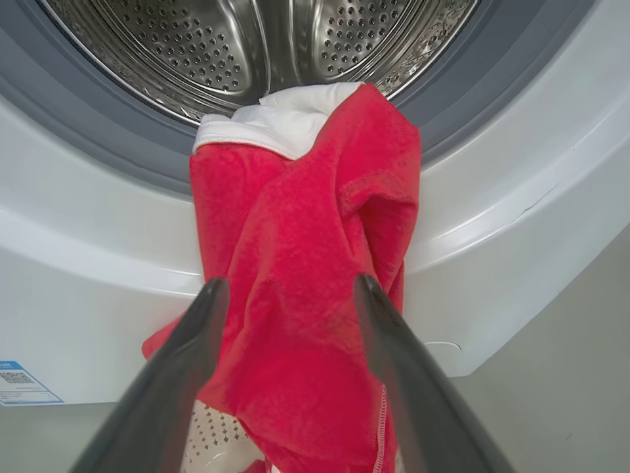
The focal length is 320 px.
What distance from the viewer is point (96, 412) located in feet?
1.154

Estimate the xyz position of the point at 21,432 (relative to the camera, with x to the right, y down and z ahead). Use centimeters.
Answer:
(-33.6, 22.4, 32.4)

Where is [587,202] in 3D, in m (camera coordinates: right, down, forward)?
(0.181, -0.022, 0.213)

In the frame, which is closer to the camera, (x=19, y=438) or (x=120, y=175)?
(x=120, y=175)

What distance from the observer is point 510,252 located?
241 mm

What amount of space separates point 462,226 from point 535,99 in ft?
0.294

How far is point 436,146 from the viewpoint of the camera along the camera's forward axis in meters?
0.215

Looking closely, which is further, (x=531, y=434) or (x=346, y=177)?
(x=531, y=434)

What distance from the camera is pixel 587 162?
0.200 m

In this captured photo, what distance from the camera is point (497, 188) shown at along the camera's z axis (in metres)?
0.219

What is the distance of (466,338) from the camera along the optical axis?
12.81 inches

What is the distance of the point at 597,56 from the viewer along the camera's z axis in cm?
17.2

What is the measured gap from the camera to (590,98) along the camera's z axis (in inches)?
7.14

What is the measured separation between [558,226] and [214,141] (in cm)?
24.1

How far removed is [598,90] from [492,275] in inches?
5.38

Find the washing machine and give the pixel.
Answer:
(46,275)

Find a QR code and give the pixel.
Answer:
(14, 378)

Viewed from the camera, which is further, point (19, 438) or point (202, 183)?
point (19, 438)

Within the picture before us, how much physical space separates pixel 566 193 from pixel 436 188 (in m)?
0.083
